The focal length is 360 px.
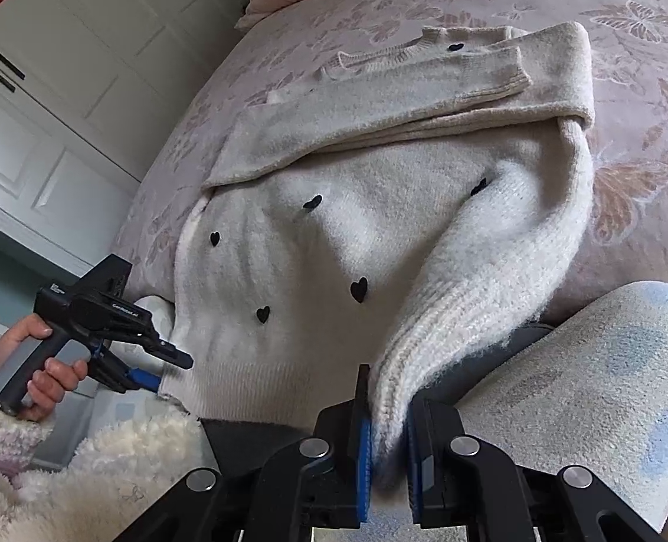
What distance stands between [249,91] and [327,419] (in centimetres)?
74.3

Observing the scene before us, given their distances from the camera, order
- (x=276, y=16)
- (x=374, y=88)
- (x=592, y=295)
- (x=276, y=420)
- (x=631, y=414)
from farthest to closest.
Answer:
(x=276, y=16), (x=374, y=88), (x=276, y=420), (x=592, y=295), (x=631, y=414)

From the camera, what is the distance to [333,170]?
1.184ft

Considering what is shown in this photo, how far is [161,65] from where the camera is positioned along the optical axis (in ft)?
4.569

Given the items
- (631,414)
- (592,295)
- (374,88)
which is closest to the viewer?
(631,414)

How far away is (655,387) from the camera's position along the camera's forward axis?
125mm

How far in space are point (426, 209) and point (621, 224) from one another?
0.155 m

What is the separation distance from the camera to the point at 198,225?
479 mm

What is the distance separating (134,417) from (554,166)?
1.546 feet

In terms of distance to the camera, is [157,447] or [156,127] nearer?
[157,447]

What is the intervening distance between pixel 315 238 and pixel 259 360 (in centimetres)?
12.5

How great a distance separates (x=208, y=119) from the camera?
2.395 feet

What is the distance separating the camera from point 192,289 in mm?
434

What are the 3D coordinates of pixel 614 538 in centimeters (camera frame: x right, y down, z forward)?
(5.1, 5.2, 4.0)

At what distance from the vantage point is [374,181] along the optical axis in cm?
32.1

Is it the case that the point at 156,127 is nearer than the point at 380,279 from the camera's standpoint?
No

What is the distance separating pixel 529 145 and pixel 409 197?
108 millimetres

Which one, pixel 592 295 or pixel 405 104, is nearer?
pixel 592 295

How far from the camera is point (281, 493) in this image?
0.063m

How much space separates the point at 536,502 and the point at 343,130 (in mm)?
362

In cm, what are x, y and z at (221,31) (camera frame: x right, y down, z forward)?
(-67.7, -132.5, 165.8)

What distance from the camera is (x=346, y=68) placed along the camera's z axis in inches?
19.30

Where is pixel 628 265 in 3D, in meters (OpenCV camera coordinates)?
(0.210, -0.006, 0.201)
